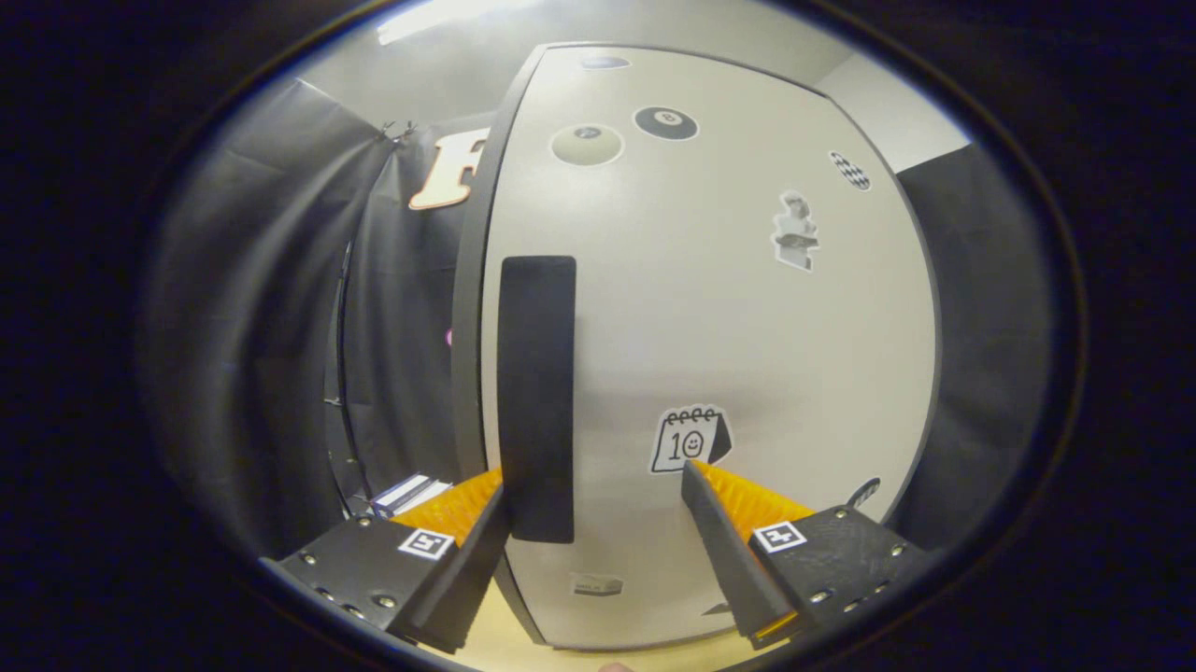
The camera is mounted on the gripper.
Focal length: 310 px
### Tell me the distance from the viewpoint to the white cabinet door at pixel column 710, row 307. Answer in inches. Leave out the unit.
5.6

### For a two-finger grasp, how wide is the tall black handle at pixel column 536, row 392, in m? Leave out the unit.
0.029

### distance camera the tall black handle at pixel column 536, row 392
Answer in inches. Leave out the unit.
4.3

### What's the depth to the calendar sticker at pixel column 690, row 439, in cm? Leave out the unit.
14.4

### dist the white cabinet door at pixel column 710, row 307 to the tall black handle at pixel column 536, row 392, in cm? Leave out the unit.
9.4

